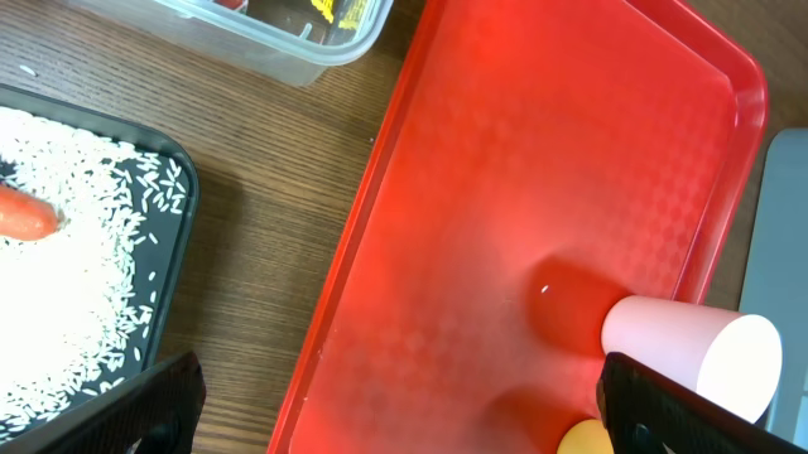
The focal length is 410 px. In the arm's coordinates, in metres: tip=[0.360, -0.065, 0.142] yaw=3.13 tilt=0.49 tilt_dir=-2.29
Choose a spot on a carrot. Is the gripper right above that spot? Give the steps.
Carrot: at (29, 221)
Spot straight below the gripper: (316, 261)
Error right in the image ≈ -0.126 m
Error up in the image ≈ 0.027 m
Image right, in the arm's axes = (cos(yaw), sin(yaw)) = (cos(3.13), sin(3.13)) = (-1.000, 0.012)
Image up, in the arm's axes = (-sin(yaw), cos(yaw)) = (-0.012, -1.000)
Move = error right · image right + error up · image up = -0.126 · (-1.000, 0.012) + 0.027 · (-0.012, -1.000) = (0.126, -0.029) m
New position = tip + move = (0.360, -0.065) + (0.126, -0.029) = (0.486, -0.094) m
Length of the move = √(0.126² + (-0.029)²) = 0.129 m
Lined up (within 0.02 m)? 0.129 ≥ 0.02, so no
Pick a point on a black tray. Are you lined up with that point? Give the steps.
Black tray: at (158, 259)
Spot straight below the gripper: (316, 261)
Error right in the image ≈ -0.081 m
Error up in the image ≈ 0.005 m
Image right, in the arm's axes = (cos(yaw), sin(yaw)) = (cos(3.13), sin(3.13)) = (-1.000, 0.012)
Image up, in the arm's axes = (-sin(yaw), cos(yaw)) = (-0.012, -1.000)
Move = error right · image right + error up · image up = -0.081 · (-1.000, 0.012) + 0.005 · (-0.012, -1.000) = (0.081, -0.006) m
New position = tip + move = (0.360, -0.065) + (0.081, -0.006) = (0.441, -0.071) m
Length of the move = √(0.081² + (-0.006)²) = 0.081 m
Lined up (within 0.02 m)? 0.081 ≥ 0.02, so no
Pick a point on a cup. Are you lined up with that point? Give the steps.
Cup: at (711, 347)
Spot straight below the gripper: (316, 261)
Error right in the image ≈ 0.214 m
Error up in the image ≈ -0.047 m
Image right, in the arm's axes = (cos(yaw), sin(yaw)) = (cos(3.13), sin(3.13)) = (-1.000, 0.012)
Image up, in the arm's axes = (-sin(yaw), cos(yaw)) = (-0.012, -1.000)
Move = error right · image right + error up · image up = 0.214 · (-1.000, 0.012) + (-0.047) · (-0.012, -1.000) = (-0.213, 0.050) m
New position = tip + move = (0.360, -0.065) + (-0.213, 0.050) = (0.147, -0.015) m
Length of the move = √((-0.213)² + 0.050²) = 0.219 m
Lined up (within 0.02 m)? 0.219 ≥ 0.02, so no
